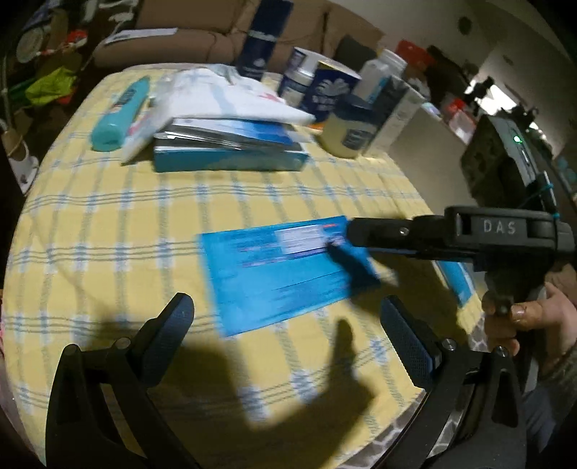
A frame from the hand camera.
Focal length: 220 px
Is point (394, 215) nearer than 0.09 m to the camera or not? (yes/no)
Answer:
No.
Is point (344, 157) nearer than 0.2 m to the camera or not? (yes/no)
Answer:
No.
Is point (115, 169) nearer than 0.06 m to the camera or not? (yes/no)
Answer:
No.
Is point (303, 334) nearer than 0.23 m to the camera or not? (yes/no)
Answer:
Yes.
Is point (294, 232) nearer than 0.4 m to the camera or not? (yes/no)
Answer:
Yes.
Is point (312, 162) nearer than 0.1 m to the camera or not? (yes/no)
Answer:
No.
